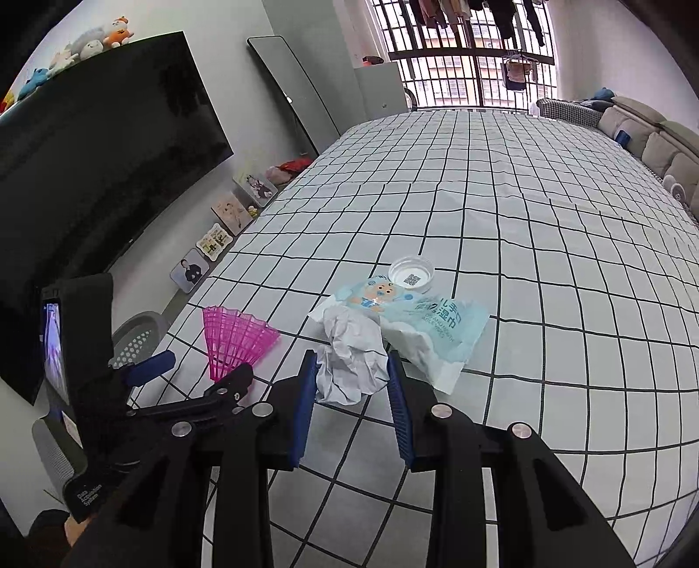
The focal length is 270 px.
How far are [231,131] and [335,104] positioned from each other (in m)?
0.95

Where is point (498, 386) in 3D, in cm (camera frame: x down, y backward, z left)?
(5.7, -14.9, -9.7)

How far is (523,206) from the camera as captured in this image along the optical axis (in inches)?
10.25

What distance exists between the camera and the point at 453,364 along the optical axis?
152mm

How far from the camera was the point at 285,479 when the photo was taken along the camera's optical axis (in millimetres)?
142

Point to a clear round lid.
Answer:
(412, 275)

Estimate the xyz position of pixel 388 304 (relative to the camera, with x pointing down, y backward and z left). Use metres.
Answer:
(0.005, -0.182, -0.026)

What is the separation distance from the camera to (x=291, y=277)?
0.909 ft

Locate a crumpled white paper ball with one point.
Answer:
(349,358)

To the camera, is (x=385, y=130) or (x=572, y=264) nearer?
(x=572, y=264)

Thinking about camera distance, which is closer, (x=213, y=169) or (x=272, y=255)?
(x=272, y=255)

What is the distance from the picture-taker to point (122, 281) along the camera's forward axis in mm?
766

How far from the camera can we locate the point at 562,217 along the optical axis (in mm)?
234

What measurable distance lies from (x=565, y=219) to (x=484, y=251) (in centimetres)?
13.7

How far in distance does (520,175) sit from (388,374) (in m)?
0.38

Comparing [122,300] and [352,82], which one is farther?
[352,82]

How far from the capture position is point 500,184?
12.08 inches

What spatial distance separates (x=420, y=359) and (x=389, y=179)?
1.043 feet

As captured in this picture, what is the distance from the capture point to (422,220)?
0.936 feet
